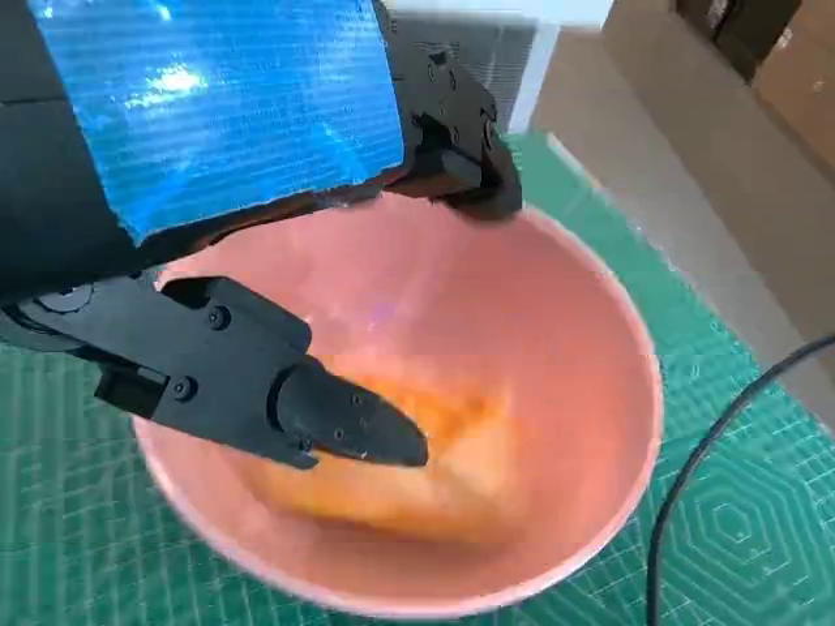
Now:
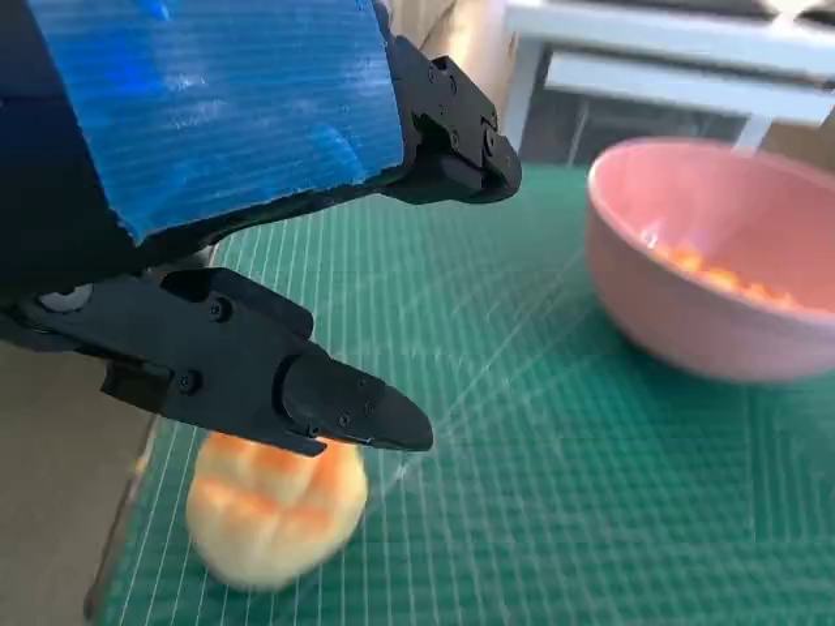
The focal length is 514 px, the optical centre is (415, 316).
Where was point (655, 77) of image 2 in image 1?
out of view
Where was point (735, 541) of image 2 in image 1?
out of view
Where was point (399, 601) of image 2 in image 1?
out of view
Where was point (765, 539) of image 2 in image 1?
out of view
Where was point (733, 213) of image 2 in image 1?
[448, 253]
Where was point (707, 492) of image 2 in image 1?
out of view
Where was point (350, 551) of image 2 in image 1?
out of view
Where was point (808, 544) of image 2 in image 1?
out of view
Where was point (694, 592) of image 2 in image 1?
out of view
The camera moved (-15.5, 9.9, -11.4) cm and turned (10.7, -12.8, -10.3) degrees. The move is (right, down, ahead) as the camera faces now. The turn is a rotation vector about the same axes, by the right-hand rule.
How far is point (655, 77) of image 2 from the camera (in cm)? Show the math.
Same point in image 1: out of view, so can't triangulate
Depth ≈ 81.0 cm
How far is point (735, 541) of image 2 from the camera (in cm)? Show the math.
Same point in image 1: out of view, so can't triangulate
Depth ≈ 25.0 cm
